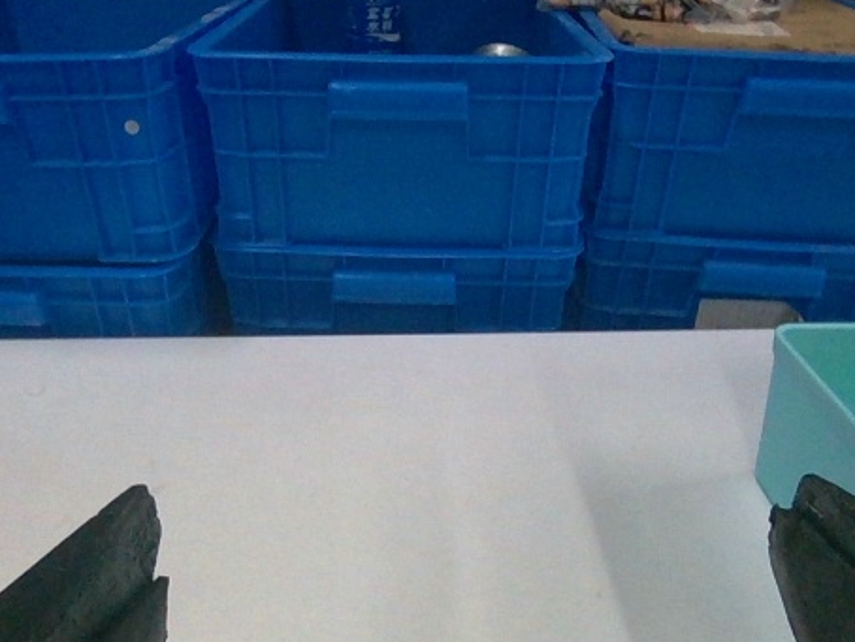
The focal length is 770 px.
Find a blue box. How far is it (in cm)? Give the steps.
Position in the image: (443, 145)
Edges: (209, 114), (590, 114)
Span in pixels = 590 - 209 = 381 px
Actual span ≈ 29.0 cm
Depth = focal length · actual span / span in pixels = 770 · 29.0 / 381 = 58.6 cm
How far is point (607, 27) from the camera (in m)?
0.691
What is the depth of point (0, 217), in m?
0.576
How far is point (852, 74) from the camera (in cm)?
58.7
